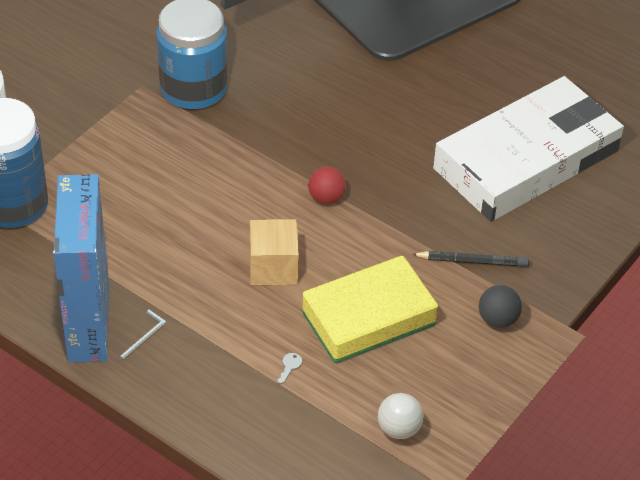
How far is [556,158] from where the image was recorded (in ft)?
6.00

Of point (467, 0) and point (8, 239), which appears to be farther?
point (467, 0)

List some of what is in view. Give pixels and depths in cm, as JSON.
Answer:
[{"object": "pencil", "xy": [474, 258], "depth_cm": 177.5}, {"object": "cube", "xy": [274, 252], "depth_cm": 172.1}]

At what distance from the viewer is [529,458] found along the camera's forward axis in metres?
2.57

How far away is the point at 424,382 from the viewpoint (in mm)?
1678

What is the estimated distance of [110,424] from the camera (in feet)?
8.49

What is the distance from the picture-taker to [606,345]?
106.81 inches

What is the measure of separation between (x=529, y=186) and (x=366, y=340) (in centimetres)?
27.1

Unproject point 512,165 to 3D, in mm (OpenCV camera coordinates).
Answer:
(202, -78, 1822)

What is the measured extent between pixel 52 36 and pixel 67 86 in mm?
87

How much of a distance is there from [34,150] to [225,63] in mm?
267

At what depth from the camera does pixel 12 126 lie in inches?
67.66

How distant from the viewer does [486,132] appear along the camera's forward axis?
1853mm

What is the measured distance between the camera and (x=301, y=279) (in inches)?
69.33

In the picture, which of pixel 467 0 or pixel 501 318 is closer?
pixel 501 318

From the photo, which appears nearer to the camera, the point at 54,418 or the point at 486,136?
the point at 486,136

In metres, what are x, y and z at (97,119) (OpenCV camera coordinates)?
(-0.245, -0.133, 1.907)

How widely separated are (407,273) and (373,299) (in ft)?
0.16
